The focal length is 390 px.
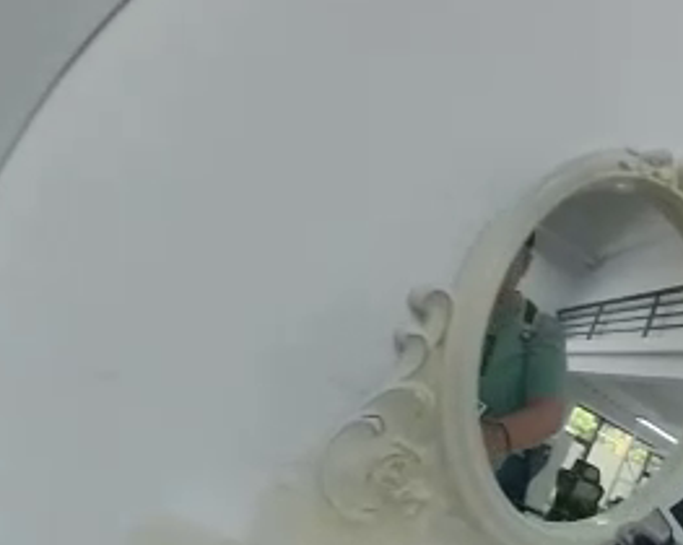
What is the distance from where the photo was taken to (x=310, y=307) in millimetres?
497

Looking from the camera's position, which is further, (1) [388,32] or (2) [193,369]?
(1) [388,32]

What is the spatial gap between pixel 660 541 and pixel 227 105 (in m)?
0.67

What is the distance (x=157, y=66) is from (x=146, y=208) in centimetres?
23.1

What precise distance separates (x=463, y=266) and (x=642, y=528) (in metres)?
0.37

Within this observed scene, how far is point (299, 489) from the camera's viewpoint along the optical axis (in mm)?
432

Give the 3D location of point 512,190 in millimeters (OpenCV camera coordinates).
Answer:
(228, -122, 518)

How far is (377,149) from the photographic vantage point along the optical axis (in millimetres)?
543

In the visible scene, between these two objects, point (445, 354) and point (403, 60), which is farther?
point (403, 60)

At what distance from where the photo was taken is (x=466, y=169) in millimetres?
533

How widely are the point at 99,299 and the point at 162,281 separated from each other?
90mm

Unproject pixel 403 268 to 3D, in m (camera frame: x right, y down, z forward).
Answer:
(0.078, -0.006, 0.505)

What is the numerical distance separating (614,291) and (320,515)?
1.796 feet

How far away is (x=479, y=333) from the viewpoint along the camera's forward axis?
0.46 meters

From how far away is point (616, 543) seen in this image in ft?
0.60

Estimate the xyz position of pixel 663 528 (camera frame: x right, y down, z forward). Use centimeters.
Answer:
(19.6, 15.3, 15.3)

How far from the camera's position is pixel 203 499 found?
17.63 inches

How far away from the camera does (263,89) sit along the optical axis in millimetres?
570

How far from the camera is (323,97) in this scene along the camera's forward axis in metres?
0.56

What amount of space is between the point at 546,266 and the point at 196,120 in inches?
20.93

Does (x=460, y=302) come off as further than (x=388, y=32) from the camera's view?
No
